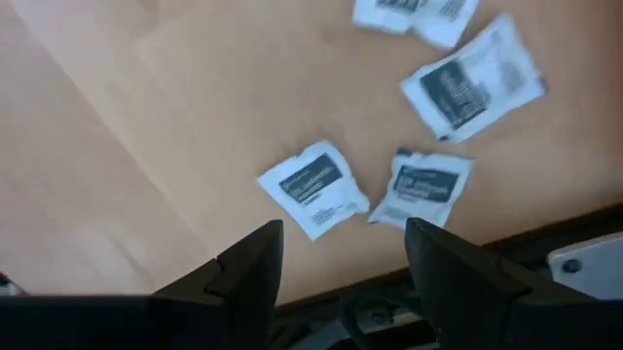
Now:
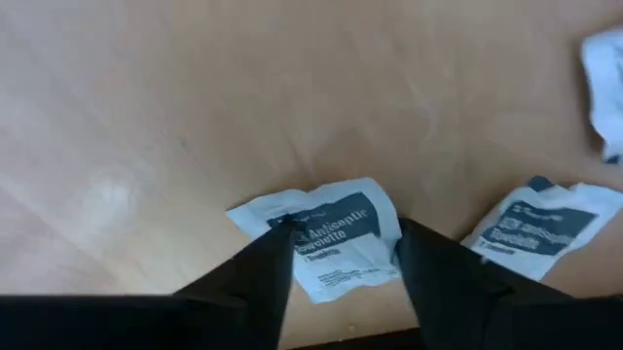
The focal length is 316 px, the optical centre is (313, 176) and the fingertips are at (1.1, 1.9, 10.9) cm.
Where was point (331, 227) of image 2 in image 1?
[314, 180]
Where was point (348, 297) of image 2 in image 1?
[332, 231]
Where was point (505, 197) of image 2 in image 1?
[392, 162]
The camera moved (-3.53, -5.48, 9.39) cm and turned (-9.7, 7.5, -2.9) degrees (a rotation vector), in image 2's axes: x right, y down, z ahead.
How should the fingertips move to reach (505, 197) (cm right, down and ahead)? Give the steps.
In image 1: (392, 162)
Lens distortion: small
Without the rotation = (392, 162) rotated by (9.7, -7.5, 2.9) degrees = (352, 111)
Disparity in x = 352 - 505 = -153 px
Pixels from centre = 352 - 313 = 39 px
Depth = (focal length × move right - pixels from centre × move ahead) / disparity = (316 × (-3.53) - 39 × 9.39) / (-153) = (-1115.48 - 366.21) / (-153) = -1481.69 / (-153) = 9.7 cm
Right of the camera = (x - centre x) × depth / focal length = (505 - 313) × 9.7 / 316 = 5.9 cm
Down from the camera = (y - centre y) × depth / focal length = (197 - 176) × 9.7 / 316 = 0.6 cm
Offset = (right, down, depth) - fingertips = (5.9, 0.6, 9.7) - (1.1, 1.9, 10.9) = (4.8, -1.3, -1.2) cm
If I closed now, would that point be between the fingertips? maybe
